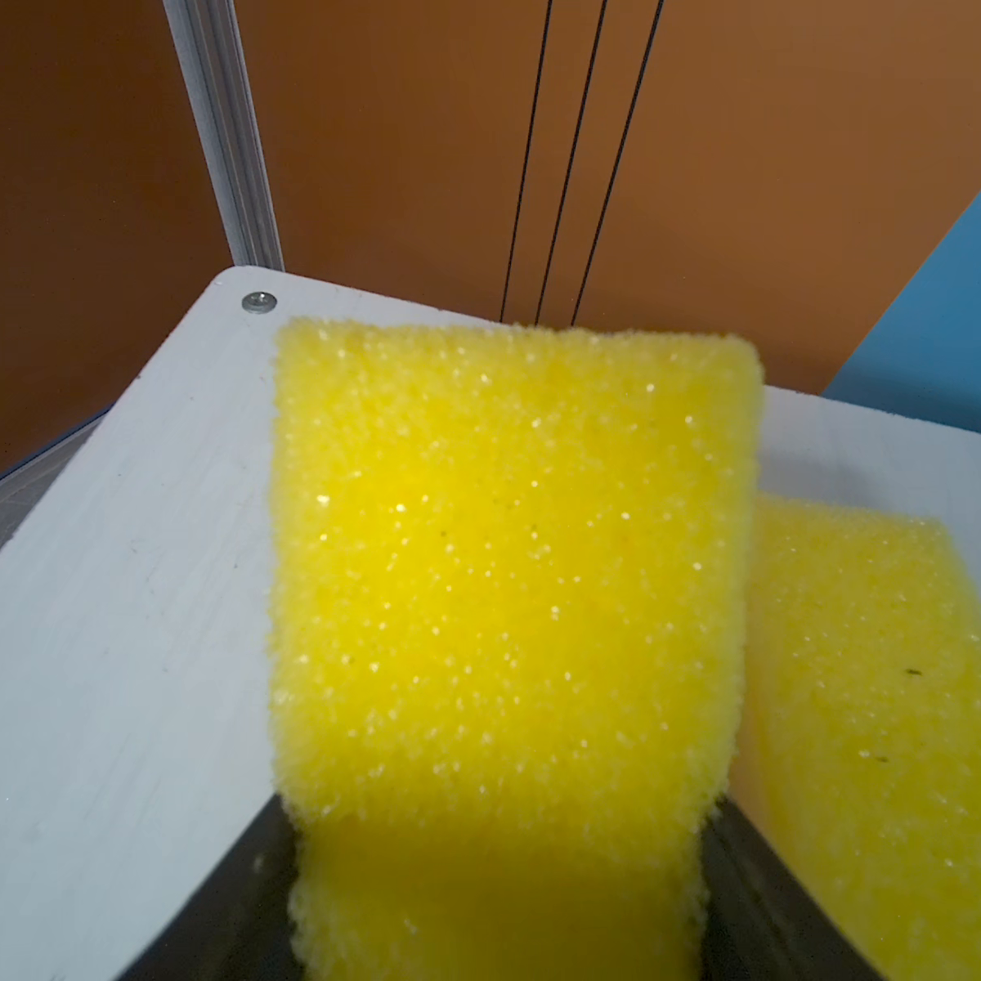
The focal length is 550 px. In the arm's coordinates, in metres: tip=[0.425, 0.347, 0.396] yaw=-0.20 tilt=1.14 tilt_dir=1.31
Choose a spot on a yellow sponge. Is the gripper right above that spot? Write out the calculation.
Yellow sponge: pixel (508, 578)
Where the gripper would land: (496, 825)
Offset right in the picture ~ -0.008 m (measured parallel to the ground, though from here the point appears right of the landing spot)
Offset up in the picture ~ 0.014 m
Picture right, in the arm's axes = (cos(yaw), sin(yaw)) = (cos(-0.20), sin(-0.20)) = (0.980, -0.199)
Picture up, in the arm's axes = (-sin(yaw), cos(yaw)) = (0.199, 0.980)
Move = offset right * picture right + offset up * picture up = -0.008 * (0.980, -0.199) + 0.014 * (0.199, 0.980) = (-0.005, 0.015) m
Goal = tip + move = (0.425, 0.347) + (-0.005, 0.015) = (0.420, 0.362) m
Distance to move = sqrt((-0.005)**2 + 0.015**2) = 0.016 m
Lined up (within 0.02 m)? 0.016 < 0.02, so yes
